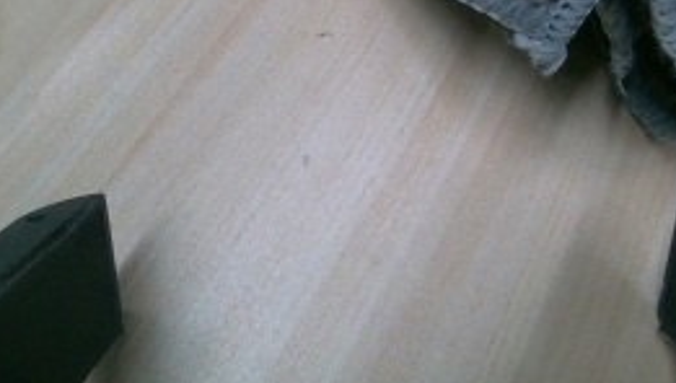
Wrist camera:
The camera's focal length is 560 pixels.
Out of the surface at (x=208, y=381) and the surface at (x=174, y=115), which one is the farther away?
the surface at (x=174, y=115)
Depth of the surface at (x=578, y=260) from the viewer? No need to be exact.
10 centimetres
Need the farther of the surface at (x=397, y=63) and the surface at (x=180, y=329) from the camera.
the surface at (x=397, y=63)
